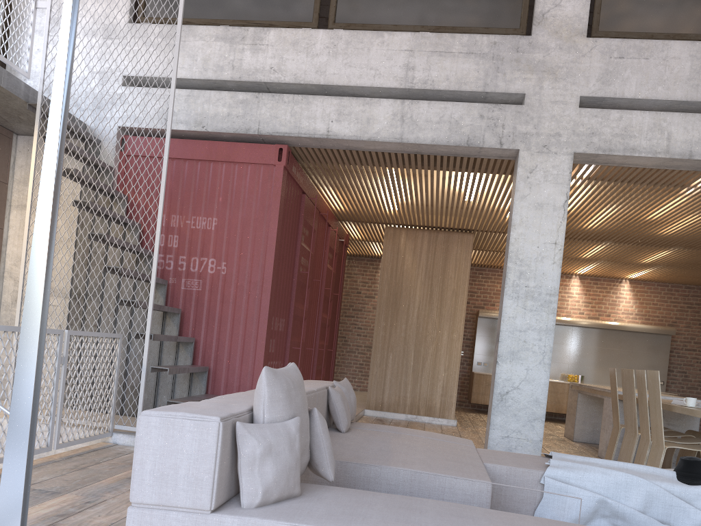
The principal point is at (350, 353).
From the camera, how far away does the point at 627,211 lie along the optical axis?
310 inches

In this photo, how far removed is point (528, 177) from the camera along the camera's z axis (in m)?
5.99

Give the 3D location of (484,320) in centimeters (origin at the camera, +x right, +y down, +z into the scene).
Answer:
(298, -74, 1336)

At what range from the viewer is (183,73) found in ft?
21.3

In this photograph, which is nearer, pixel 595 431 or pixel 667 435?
pixel 667 435

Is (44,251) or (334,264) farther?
(334,264)

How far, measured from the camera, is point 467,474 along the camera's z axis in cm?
346

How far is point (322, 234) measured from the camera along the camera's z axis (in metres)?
9.00

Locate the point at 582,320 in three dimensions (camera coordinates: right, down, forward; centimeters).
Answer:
(500, -72, 1291)

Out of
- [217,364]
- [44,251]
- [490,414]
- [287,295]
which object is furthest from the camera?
[287,295]

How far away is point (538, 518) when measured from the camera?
264 cm

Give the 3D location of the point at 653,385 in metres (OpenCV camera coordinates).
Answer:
(2.73, 0.29, 5.42)

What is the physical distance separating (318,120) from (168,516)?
16.6 ft

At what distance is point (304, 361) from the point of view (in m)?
8.66

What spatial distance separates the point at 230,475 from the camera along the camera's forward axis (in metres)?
2.36

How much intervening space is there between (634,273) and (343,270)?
6.20 m

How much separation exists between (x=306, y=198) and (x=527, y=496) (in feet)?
16.2

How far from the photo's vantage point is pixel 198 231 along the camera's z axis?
6.59 m

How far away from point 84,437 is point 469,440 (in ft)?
10.6

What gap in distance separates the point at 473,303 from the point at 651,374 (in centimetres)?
846

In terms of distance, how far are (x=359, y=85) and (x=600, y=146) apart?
2.51 m

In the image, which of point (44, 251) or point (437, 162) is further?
point (437, 162)

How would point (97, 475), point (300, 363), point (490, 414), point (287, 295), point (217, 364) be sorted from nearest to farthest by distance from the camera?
point (97, 475) → point (490, 414) → point (217, 364) → point (287, 295) → point (300, 363)
